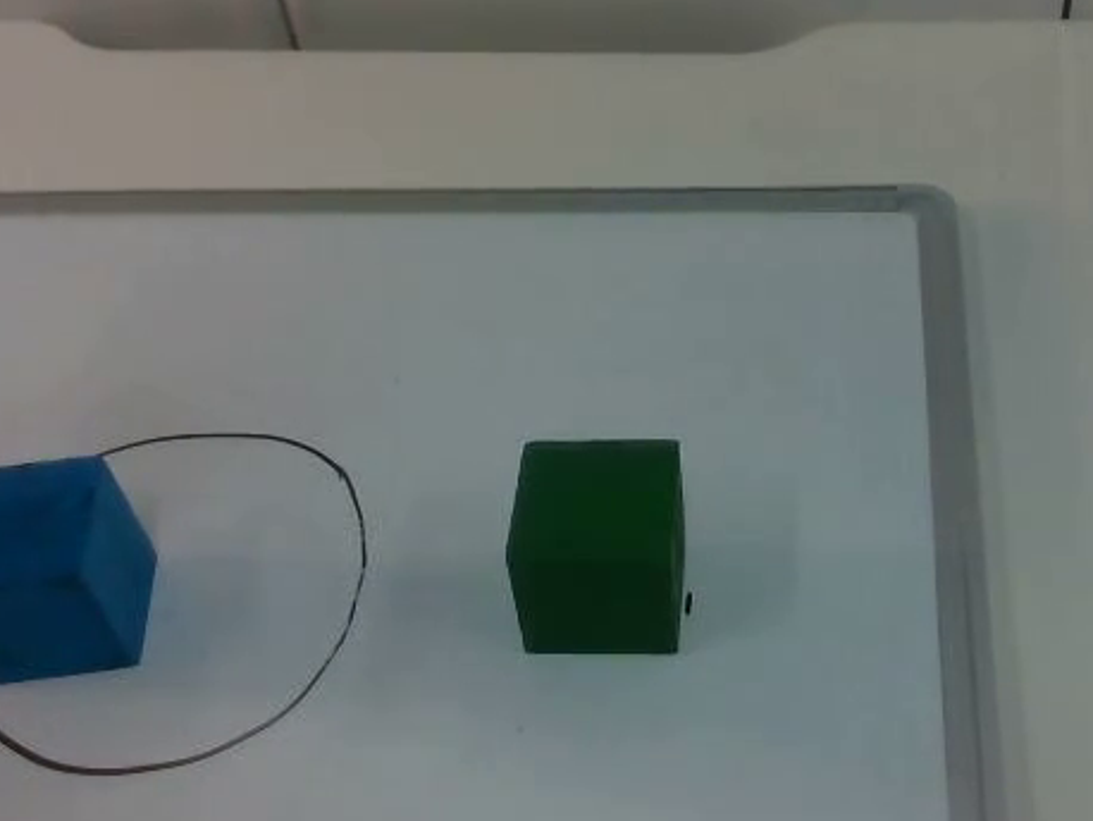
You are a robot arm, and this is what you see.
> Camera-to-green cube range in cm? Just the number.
42.2
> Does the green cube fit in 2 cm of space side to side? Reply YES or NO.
NO
